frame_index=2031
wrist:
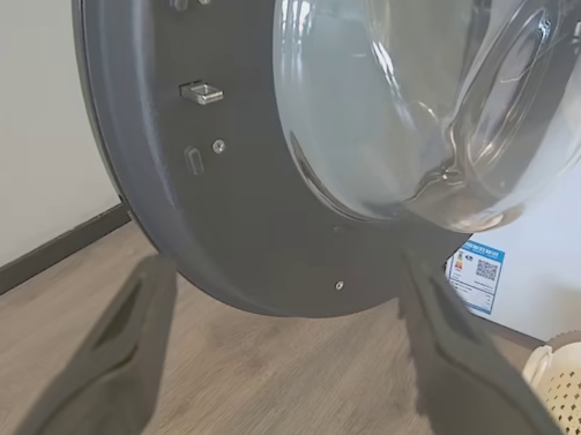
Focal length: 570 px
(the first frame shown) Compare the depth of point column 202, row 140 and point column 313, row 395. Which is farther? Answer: point column 313, row 395
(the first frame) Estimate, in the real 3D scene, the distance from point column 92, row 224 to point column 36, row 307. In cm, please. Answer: 21.2
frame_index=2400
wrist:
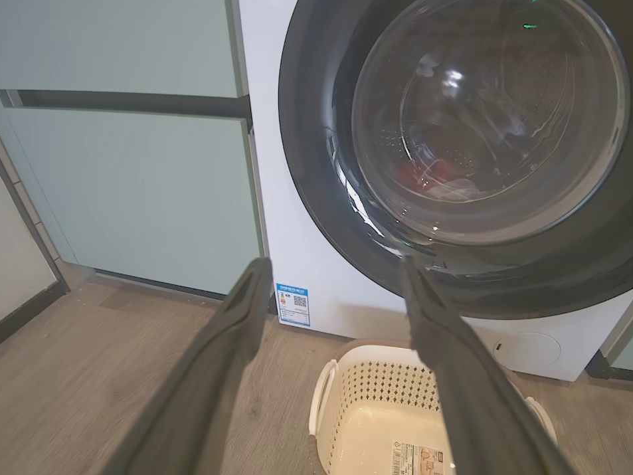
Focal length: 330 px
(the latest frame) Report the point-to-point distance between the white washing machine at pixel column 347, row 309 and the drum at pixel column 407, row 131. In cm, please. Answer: 36.4
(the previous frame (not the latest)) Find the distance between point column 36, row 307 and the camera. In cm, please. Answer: 97.5
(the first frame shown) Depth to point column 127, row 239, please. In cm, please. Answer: 114.6
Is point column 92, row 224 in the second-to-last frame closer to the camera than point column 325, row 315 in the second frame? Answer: No.
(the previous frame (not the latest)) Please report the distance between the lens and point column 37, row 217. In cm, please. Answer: 102.8
